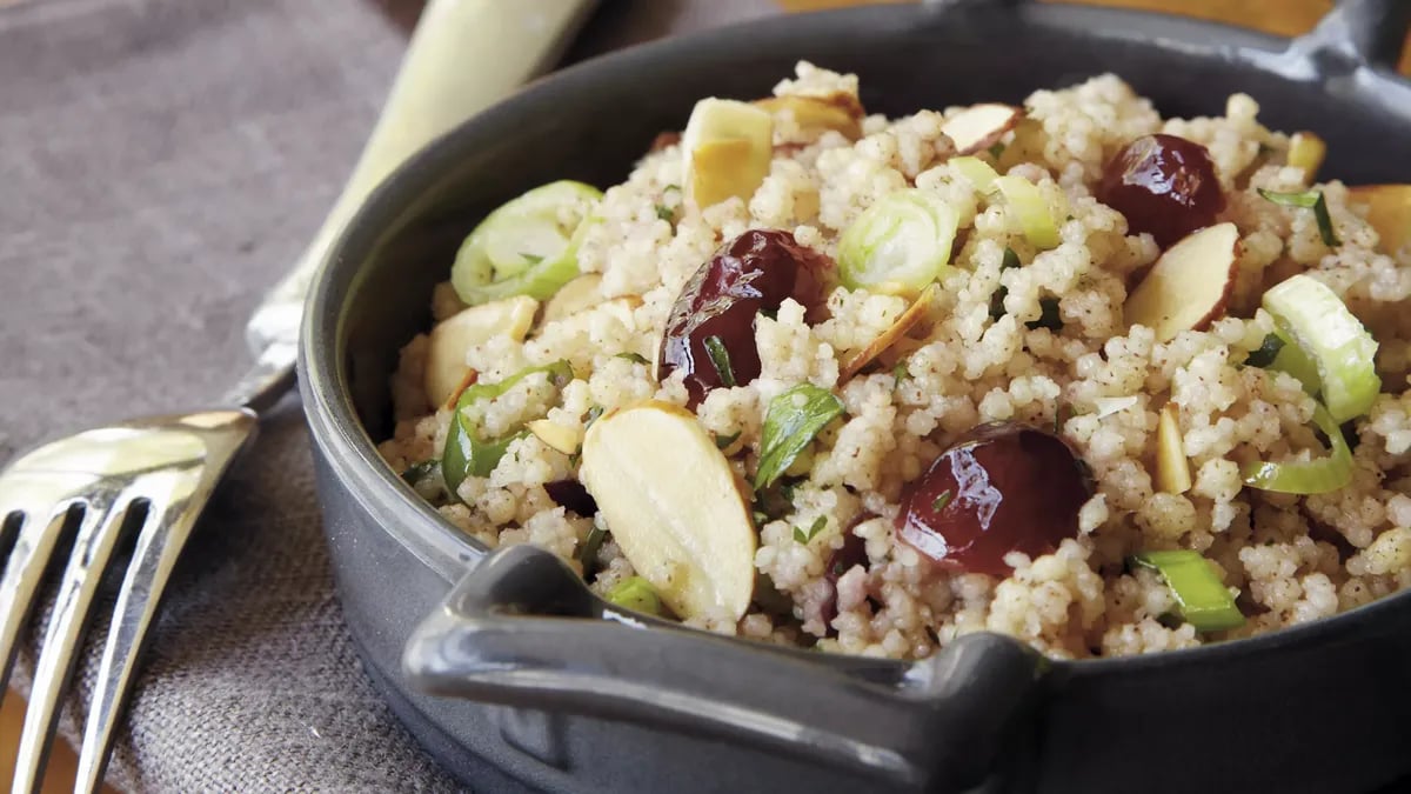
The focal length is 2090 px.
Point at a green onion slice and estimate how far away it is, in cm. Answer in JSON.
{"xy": [525, 245], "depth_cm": 22.1}
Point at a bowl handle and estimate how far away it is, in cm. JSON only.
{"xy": [724, 675], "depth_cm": 14.8}
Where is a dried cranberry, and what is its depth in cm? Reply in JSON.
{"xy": [995, 499], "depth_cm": 17.1}
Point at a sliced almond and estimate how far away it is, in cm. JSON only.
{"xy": [671, 508], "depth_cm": 18.0}
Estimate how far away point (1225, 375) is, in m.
0.179
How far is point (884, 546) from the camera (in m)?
0.175
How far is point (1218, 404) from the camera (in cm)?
17.9
